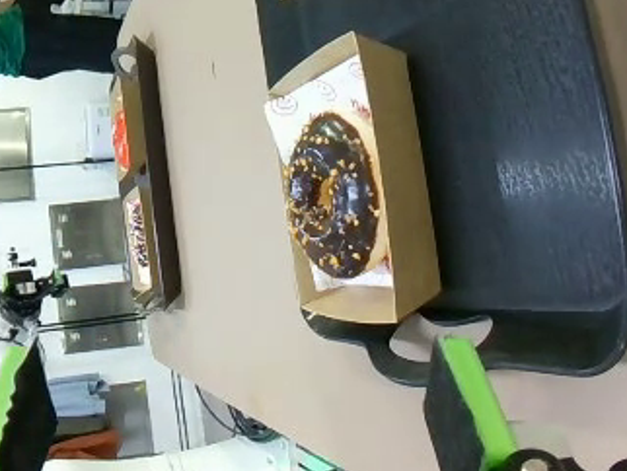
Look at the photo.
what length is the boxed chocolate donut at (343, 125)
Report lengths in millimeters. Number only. 145
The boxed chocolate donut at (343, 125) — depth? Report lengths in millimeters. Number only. 359
